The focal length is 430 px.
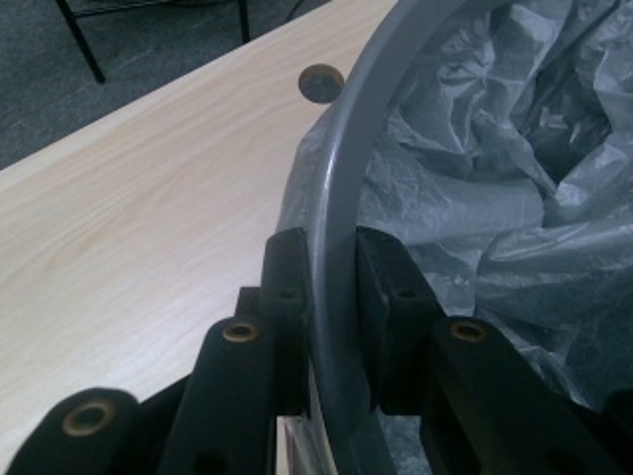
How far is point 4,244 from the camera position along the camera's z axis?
1.227ft

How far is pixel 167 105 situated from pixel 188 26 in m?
0.979

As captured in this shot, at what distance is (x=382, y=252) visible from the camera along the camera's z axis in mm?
92

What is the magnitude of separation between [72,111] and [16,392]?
1.014 meters

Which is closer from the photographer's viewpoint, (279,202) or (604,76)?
(604,76)

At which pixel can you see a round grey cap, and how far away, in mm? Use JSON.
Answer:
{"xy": [323, 84], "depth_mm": 462}

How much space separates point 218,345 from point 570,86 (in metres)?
0.191

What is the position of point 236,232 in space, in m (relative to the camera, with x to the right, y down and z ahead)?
(-0.076, -0.005, 0.400)

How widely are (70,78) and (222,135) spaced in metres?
1.007

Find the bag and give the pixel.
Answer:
(541, 169)

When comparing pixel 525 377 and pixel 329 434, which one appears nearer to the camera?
pixel 525 377

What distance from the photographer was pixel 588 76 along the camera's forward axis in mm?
181

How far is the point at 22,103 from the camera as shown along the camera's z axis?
1125mm

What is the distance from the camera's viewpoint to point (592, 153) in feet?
0.575

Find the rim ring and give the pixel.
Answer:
(329, 198)

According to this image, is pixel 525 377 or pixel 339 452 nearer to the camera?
pixel 525 377

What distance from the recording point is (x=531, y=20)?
162 mm

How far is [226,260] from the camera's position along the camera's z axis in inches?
15.43

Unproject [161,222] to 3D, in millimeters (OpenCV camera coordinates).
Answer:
(-147, -14, 396)

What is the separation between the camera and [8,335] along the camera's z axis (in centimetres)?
35.3
